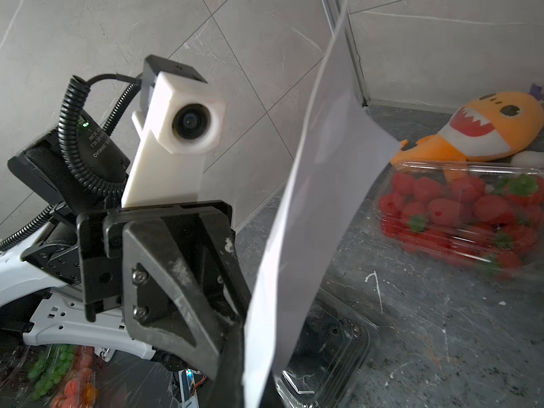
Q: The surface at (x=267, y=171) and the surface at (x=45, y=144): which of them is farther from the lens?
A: surface at (x=267, y=171)
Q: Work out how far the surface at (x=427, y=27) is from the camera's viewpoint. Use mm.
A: 514
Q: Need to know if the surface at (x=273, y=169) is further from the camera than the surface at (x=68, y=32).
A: Yes.
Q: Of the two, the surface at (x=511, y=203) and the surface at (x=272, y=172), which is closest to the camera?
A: surface at (x=511, y=203)
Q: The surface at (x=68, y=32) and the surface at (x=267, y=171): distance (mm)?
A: 548
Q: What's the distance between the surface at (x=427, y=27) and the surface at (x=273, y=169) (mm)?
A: 465
